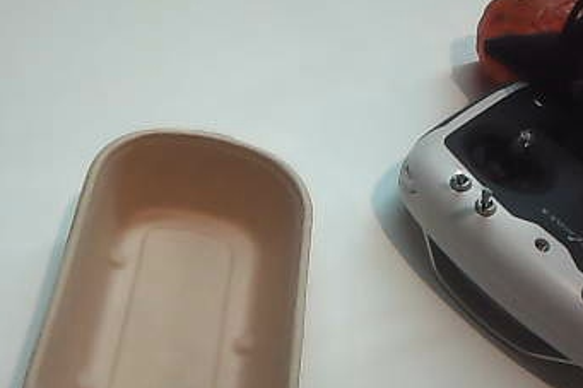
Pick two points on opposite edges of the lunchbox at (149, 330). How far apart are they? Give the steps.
Actual span ~ 11.6 cm
Opposite edges: (38, 320), (302, 344)
Span in pixels = sqrt((302 - 38)**2 + (344 - 320)**2) = 265 px
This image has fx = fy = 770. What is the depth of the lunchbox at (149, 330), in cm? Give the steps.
Distance = focal length * actual span / span in pixels = 770 * 11.6 / 265 = 33.7 cm
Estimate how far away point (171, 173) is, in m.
0.415
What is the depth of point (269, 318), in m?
0.386
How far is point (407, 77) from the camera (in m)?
0.536
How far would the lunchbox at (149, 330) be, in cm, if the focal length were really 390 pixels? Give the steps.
Distance = focal length * actual span / span in pixels = 390 * 11.6 / 265 = 17.1 cm
